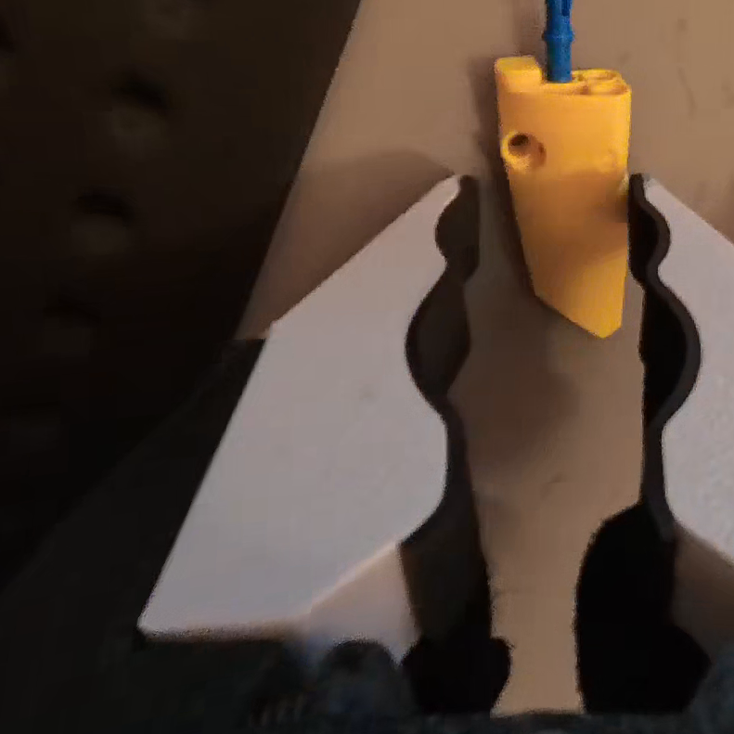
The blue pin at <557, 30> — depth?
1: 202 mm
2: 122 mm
2
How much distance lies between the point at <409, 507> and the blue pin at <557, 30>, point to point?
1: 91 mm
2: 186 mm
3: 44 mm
1
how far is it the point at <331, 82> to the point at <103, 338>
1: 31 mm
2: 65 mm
2
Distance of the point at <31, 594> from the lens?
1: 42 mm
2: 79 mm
2
